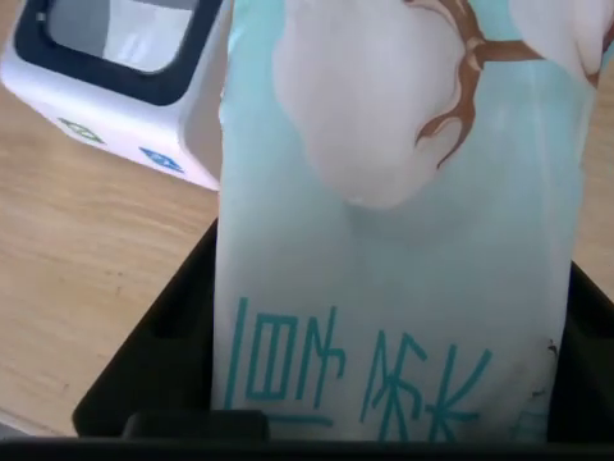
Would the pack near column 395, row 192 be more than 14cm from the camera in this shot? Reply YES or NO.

NO.

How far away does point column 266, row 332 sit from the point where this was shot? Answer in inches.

3.0

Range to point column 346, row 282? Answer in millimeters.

76

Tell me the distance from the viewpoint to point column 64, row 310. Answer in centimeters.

20.4

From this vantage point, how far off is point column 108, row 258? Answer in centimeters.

20.9

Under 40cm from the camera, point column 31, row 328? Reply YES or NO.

YES.

